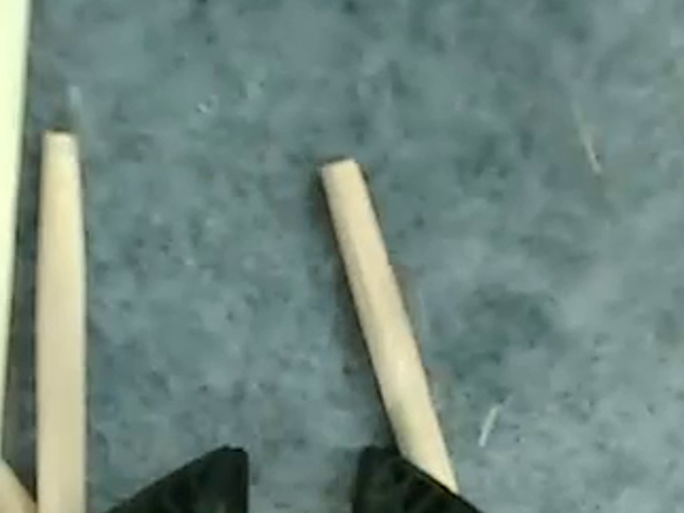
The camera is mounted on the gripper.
Query: From the camera, how far is the desk @ (668, 109)? Report lengths in cm. Round it.
Result: Roughly 11 centimetres
Query: Is the camera more than 20 centimetres away from pixel (265, 412)? Answer yes or no.
Result: No
Query: How far away does pixel (367, 187) sit from the point where this was shot? Report lengths in cm. Round it.
Result: Roughly 11 centimetres
Query: Compute the depth of pixel (297, 202) in camera coordinates. Report lengths in cm. Round it.
Result: Roughly 11 centimetres
Query: What distance is there between pixel (265, 412) and the desk @ (668, 109)? Report lengths in cm. Round it.
Result: Roughly 6 centimetres
Query: Estimate the camera's range to pixel (663, 499). Report lengths in cm. Round it.
Result: Roughly 12 centimetres
Query: Quick one: depth of pixel (261, 185)? Report lengths in cm. Round it.
Result: Roughly 11 centimetres
